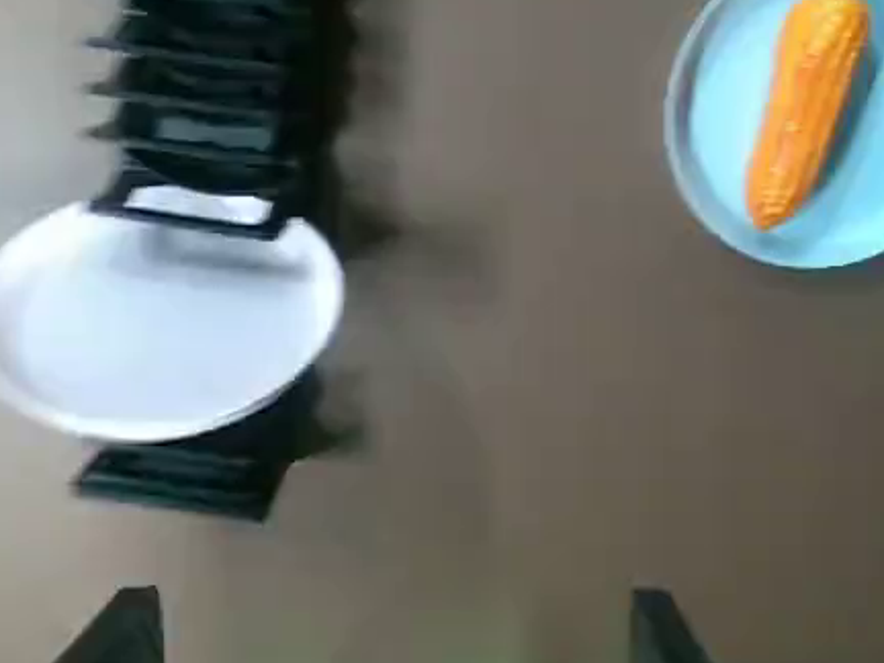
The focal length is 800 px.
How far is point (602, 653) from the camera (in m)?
0.59
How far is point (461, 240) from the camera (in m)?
0.49
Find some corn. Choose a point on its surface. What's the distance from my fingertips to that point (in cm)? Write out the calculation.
Where the fingertips would meet: pixel (401, 596), depth ≈ 15.6 cm
Corn: pixel (805, 101), depth ≈ 42.4 cm
Ahead = object depth - fingertip depth = 42.4 - 15.6 = 26.8 cm
Right of the fingertips ≈ 20.3 cm
Down from the fingertips ≈ -17.2 cm
Distance = √(ahead² + right² + down²) = √(26.8² + 20.3² + (-17.2)²) = 37.8 cm
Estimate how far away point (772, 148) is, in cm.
43.9
